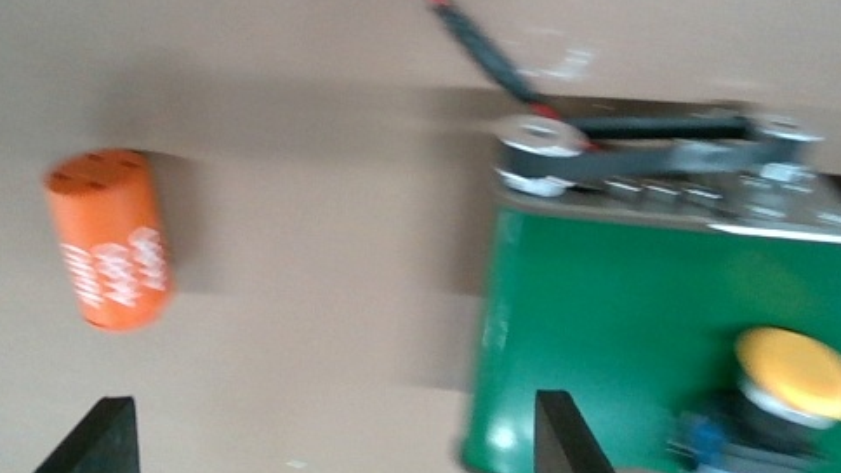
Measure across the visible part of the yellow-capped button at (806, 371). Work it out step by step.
Physical span ≈ 2.9 cm
Opposite edges: (788, 409), (821, 342)
Span in pixels = sqrt((821 - 788)^2 + (409 - 342)^2) = 75 px
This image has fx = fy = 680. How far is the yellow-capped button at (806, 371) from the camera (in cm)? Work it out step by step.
Depth = focal length * physical span / span in pixels = 680 * 2.9 / 75 = 26.3 cm
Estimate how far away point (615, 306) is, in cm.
26.3
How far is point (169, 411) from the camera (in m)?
0.420
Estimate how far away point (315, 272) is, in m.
0.357
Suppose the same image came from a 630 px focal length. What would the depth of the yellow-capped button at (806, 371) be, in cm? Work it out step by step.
Depth = focal length * physical span / span in pixels = 630 * 2.9 / 75 = 24.4 cm
